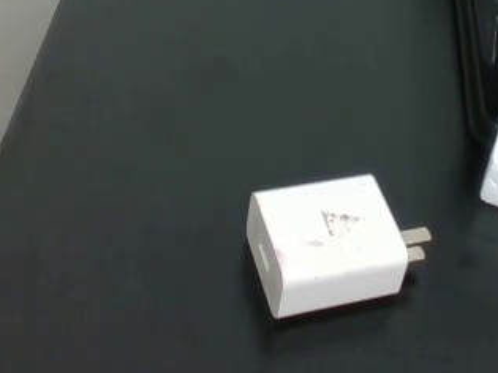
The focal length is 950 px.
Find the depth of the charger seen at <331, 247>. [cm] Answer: The depth is 37.9 centimeters.
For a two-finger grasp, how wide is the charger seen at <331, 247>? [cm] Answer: About 6.0 centimeters, judging by the image.
